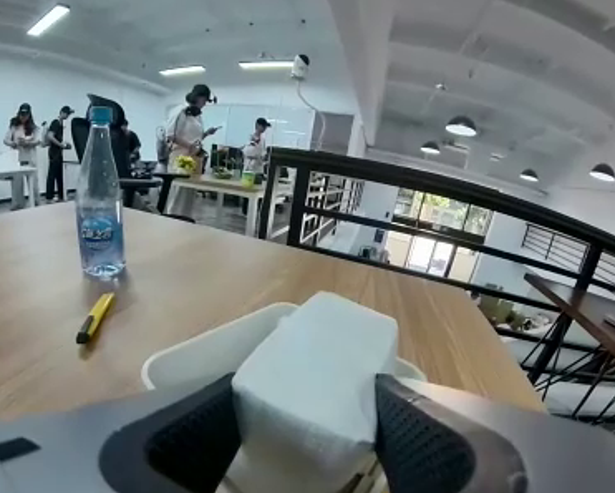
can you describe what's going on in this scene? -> a gripper is working at a wooden table in a bright, open indoor space with a black railing alongside. several people are standing around other tables in the background, and there are lights hanging from the ceiling. a few things are sitting out on the near table.
From this vantage point, how far off is the spot at (x=493, y=198) (centimetres)? Leave out the unit. -> 83.0
Tell me the distance from the camera to the yellow pen @ (x=95, y=317). Answer in centimetres. Leave out the unit. -> 20.5
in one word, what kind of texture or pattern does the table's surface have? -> woodgrain
Please report how much more distance separates the camera from the spot at (x=460, y=301) than from the blue cap @ (x=101, y=115). Answer in centimetres. Leave out the unit. -> 19.2
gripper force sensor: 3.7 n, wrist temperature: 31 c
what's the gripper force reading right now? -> the gripper force sensor reads 3.7 n.
Tell me the distance from the camera to the spot at (x=271, y=98). Answer in centimetres. Leave out the unit. -> 503.9
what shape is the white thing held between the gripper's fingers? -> it's a roughly rectangular block shape.
